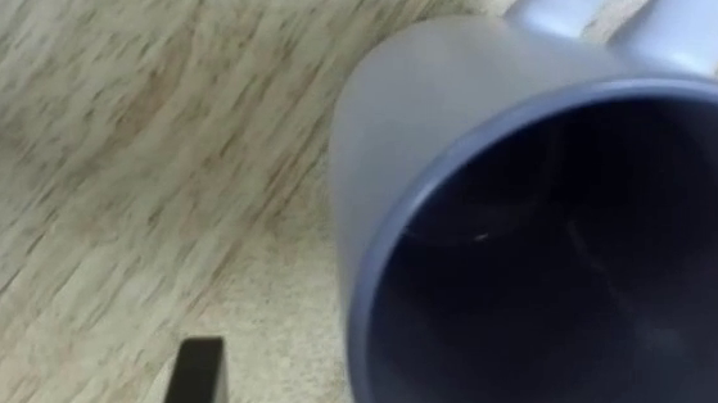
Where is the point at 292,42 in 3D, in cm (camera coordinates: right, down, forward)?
(-1.8, -4.3, 25.9)

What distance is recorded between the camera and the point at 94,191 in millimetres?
266

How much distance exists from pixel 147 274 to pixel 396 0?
4.18 inches

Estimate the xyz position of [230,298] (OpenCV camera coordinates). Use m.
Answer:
(-0.039, 0.029, 0.280)

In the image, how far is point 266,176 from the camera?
0.270 meters

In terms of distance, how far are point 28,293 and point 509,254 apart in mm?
140

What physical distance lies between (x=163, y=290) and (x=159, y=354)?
0.071 feet

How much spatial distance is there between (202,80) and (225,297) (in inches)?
2.58

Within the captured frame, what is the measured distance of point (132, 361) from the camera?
11.16 inches

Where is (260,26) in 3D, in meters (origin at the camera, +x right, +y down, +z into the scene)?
(-0.027, -0.047, 0.257)

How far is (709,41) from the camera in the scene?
0.163 meters

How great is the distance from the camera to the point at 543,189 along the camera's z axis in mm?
268

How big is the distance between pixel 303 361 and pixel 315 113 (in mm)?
78

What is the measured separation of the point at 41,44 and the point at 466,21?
0.113 m

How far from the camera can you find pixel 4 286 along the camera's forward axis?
0.272m

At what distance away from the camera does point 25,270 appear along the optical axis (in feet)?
0.889

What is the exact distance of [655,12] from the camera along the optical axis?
16.4 cm

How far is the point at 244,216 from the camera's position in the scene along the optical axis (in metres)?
0.273
